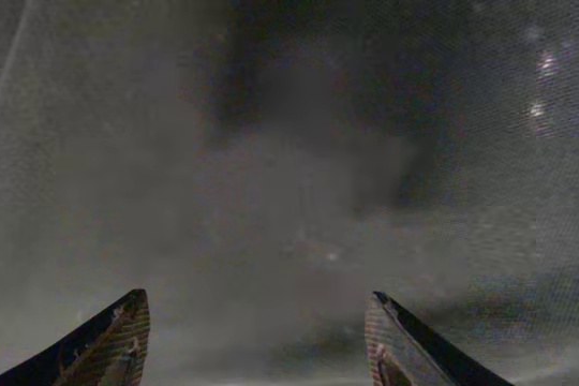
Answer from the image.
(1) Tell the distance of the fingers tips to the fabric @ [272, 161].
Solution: Approximately 52 millimeters
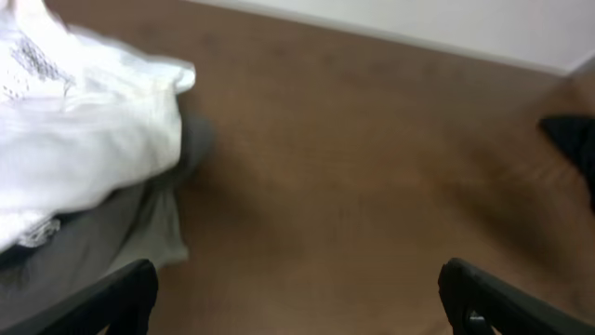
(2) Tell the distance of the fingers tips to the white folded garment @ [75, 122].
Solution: Approximately 201 millimeters
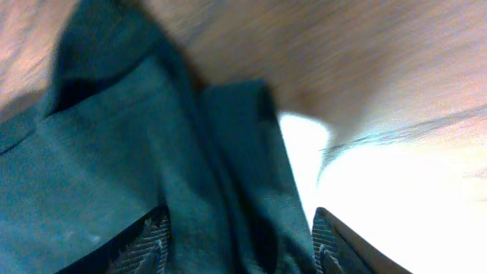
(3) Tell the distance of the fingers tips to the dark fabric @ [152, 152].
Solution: Approximately 44 millimeters
